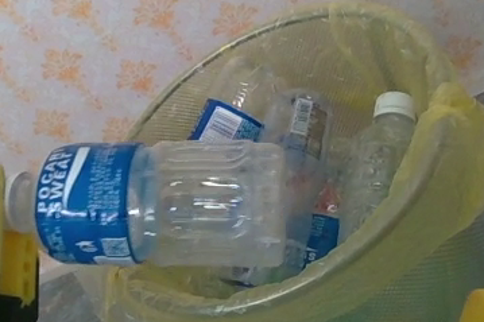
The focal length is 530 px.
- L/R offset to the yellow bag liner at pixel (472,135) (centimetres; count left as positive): -15.0
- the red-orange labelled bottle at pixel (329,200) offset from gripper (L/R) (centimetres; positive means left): -10.4
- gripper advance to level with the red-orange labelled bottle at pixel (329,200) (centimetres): 26.8
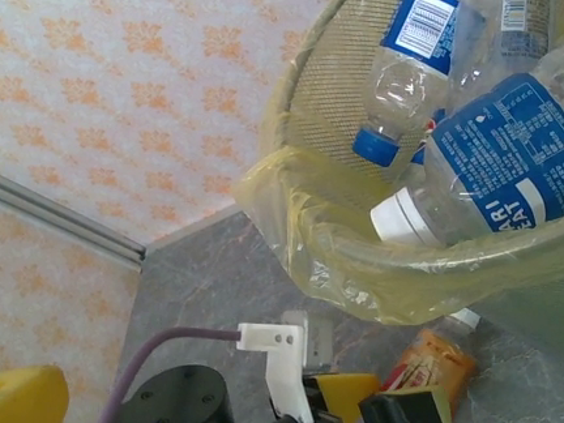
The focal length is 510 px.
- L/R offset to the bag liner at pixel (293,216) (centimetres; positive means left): 1.6
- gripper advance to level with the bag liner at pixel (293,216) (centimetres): 16.5
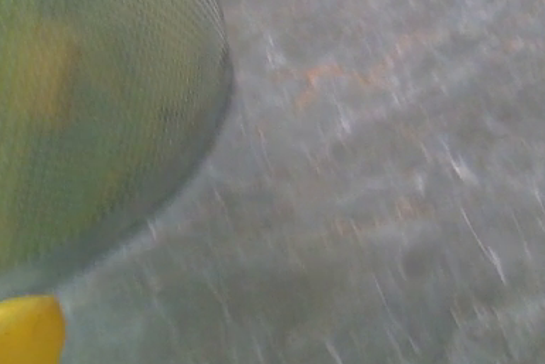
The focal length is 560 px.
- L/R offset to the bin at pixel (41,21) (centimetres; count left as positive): 7.2
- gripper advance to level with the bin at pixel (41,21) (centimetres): 5.9
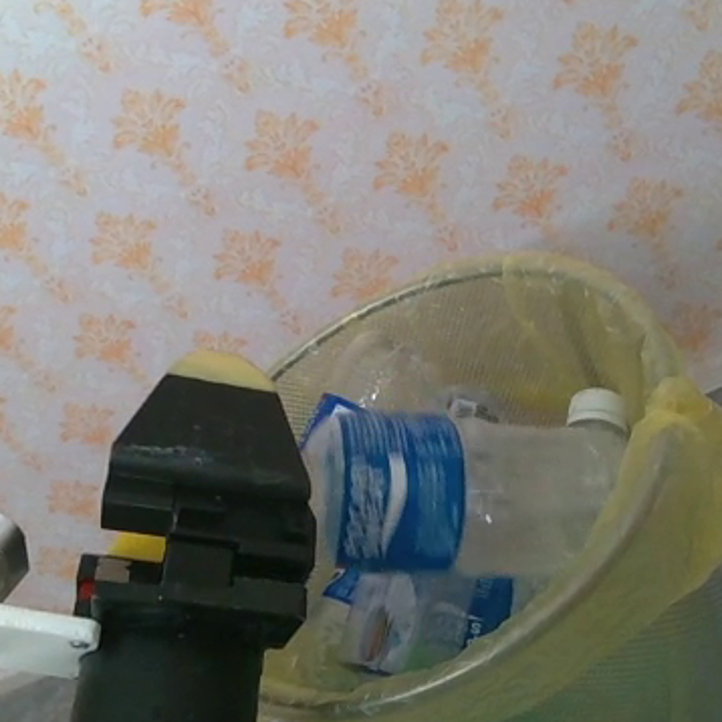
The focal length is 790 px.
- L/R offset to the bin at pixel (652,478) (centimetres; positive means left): -11.2
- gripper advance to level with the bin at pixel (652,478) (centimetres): 17.1
